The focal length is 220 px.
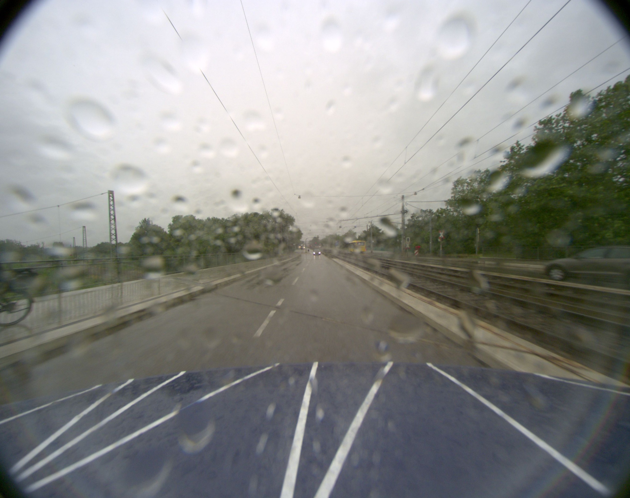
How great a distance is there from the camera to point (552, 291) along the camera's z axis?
296 inches

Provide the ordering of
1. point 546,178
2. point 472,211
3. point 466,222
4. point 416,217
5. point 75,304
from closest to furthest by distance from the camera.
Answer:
point 75,304 < point 546,178 < point 472,211 < point 466,222 < point 416,217

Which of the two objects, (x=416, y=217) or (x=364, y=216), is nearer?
(x=364, y=216)

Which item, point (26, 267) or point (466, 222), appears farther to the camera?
point (466, 222)

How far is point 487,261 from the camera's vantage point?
20.9m

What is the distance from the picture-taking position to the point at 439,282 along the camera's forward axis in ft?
30.0

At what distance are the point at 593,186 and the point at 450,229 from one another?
25339mm

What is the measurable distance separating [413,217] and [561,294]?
77796mm

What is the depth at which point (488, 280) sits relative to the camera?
1012cm

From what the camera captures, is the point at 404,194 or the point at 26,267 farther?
the point at 404,194

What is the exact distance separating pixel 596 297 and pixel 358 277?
7.86 meters

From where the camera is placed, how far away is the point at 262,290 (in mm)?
9224

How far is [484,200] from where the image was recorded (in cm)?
3604

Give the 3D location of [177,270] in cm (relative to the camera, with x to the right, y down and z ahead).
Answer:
(-897, 123, 1430)

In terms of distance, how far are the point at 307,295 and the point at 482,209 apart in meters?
41.5

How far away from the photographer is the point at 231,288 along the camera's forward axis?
10.0 meters

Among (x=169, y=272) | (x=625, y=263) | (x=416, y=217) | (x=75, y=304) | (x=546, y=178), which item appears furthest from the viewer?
(x=416, y=217)

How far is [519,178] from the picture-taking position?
65.7ft

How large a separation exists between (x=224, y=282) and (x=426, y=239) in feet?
144

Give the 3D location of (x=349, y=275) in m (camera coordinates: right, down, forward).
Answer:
(1.95, 1.41, 13.15)

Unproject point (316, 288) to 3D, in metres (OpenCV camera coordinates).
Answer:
(0.02, 1.52, 8.99)

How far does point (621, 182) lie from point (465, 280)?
71.1 ft

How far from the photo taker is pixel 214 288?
9467 millimetres
